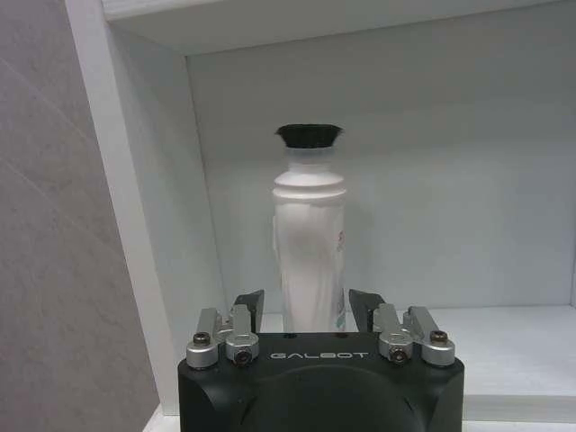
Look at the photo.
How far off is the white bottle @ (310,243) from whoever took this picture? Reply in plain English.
I'd say 0.177m.

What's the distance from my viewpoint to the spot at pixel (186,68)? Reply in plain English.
That's 0.245m.

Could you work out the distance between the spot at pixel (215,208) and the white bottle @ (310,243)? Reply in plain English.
I'd say 0.117m.

